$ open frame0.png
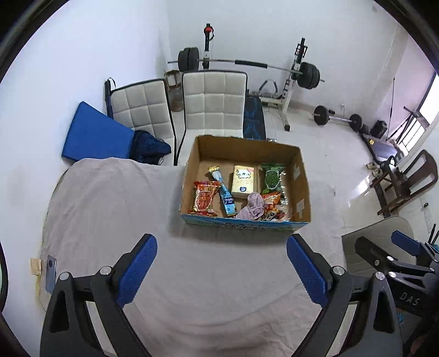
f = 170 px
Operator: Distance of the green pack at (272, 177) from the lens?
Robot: 19.8in
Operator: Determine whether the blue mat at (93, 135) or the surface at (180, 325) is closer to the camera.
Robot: the surface at (180, 325)
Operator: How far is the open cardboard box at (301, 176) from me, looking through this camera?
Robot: 18.5in
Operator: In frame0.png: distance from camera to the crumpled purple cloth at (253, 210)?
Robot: 17.7in
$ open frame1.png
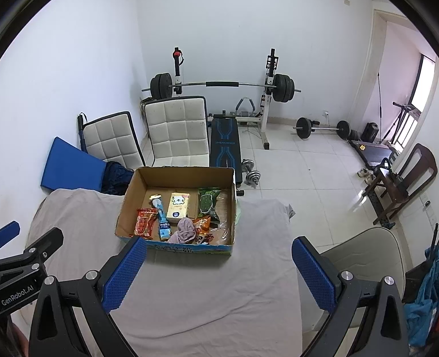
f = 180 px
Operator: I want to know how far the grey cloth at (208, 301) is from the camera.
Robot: 15.3in
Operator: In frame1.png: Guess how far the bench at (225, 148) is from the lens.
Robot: 65.9in
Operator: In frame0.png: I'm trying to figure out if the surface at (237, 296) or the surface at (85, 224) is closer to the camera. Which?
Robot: the surface at (237, 296)
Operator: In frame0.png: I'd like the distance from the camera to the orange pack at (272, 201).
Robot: 18.3in
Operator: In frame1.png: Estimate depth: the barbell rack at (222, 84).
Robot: 63.1in
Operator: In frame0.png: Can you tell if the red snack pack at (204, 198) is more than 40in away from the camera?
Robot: no
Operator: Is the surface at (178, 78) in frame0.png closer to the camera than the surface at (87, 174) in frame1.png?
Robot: no
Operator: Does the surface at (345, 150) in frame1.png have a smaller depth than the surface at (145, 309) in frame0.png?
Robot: no
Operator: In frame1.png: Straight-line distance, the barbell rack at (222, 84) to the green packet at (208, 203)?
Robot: 58.5in
